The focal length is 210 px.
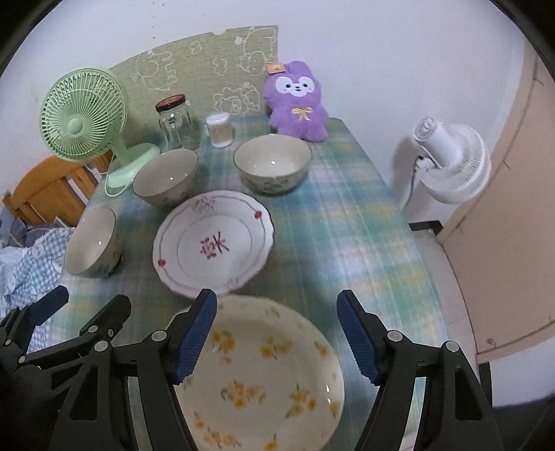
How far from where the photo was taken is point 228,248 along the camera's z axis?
298 millimetres

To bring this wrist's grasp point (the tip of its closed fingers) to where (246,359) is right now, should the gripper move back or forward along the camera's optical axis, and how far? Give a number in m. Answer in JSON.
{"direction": "forward", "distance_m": 0.073}

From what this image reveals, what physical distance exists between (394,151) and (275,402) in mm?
818

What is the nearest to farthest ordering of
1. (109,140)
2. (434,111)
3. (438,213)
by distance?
(109,140), (434,111), (438,213)

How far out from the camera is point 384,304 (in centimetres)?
24.8

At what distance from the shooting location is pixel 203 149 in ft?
1.520

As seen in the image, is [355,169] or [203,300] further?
[355,169]

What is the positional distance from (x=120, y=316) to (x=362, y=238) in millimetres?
313

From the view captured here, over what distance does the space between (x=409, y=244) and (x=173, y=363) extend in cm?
34.7

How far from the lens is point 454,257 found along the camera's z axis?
980 mm

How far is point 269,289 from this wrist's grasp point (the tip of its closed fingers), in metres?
0.144

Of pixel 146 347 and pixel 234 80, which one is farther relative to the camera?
pixel 234 80

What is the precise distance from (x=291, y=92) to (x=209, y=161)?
0.239 metres

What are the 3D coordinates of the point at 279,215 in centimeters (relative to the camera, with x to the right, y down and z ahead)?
(0.5, -3.5, 33.7)

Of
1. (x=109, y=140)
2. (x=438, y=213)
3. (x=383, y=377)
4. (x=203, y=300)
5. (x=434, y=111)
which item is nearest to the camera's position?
(x=383, y=377)

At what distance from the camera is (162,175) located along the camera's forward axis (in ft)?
1.153

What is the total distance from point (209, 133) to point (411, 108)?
63.0cm

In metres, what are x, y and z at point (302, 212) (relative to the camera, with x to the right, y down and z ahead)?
(0.043, -0.040, 0.339)

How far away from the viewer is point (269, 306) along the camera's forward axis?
0.215 meters

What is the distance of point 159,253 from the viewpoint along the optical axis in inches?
10.59

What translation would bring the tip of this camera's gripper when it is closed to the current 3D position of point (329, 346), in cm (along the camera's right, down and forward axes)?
(5.2, 7.2, 6.1)

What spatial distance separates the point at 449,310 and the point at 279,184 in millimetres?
1237

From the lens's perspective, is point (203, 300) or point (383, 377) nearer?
point (383, 377)

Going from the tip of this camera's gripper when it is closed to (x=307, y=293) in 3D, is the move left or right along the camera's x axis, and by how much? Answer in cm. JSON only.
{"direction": "right", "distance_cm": 3.9}

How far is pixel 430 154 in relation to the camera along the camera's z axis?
47.0 centimetres

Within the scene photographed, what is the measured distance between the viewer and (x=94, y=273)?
228 millimetres

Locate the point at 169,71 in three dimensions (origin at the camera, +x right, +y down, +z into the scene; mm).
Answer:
(-272, -424, 370)
